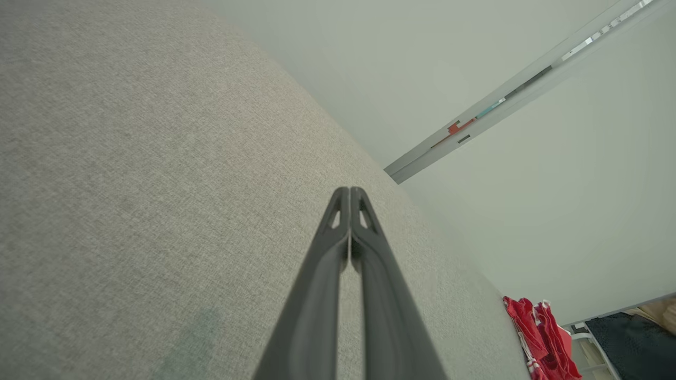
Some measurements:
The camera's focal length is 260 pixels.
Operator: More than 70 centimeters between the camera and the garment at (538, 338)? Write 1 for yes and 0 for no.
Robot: 0
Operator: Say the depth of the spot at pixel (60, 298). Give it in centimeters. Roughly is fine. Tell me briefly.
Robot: Somewhere near 12 centimeters.
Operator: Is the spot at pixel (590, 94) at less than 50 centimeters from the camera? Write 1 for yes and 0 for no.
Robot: 0
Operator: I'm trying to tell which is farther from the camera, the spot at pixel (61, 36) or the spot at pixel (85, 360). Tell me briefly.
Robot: Looks like the spot at pixel (61, 36).
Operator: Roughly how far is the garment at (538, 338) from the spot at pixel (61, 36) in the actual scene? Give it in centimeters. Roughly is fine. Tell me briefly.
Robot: 79 centimeters
